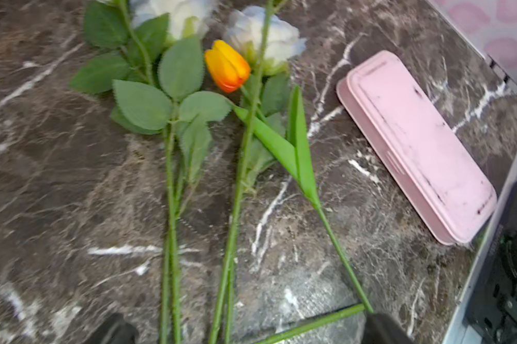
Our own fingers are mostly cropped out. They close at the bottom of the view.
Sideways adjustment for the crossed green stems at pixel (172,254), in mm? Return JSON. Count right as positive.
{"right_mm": -61}
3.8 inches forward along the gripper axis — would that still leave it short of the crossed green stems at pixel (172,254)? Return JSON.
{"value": true}
